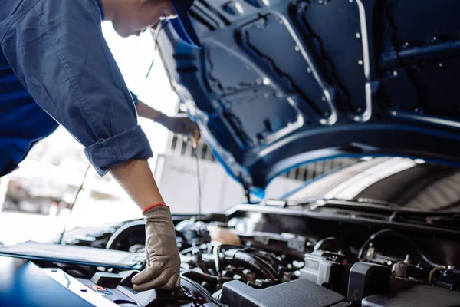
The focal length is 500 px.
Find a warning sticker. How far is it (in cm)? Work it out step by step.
Pixel: (99, 289)
Endpoints: (85, 285), (111, 294)
Apparent span = sqrt((111 - 85)^2 + (294 - 285)^2) = 28 px
Real span ≈ 6.6 cm
Distance = focal length * real span / apparent span = 500 * 6.6 / 28 = 117.9 cm
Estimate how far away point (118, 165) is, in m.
1.105
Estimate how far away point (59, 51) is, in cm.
109.8
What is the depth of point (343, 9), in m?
1.745
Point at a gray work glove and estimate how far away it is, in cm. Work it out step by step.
Pixel: (159, 252)
Endpoints: (158, 288), (161, 205)
Apparent span = sqrt((161 - 158)^2 + (288 - 205)^2) = 83 px
Real span ≈ 18.9 cm
Distance = focal length * real span / apparent span = 500 * 18.9 / 83 = 113.9 cm
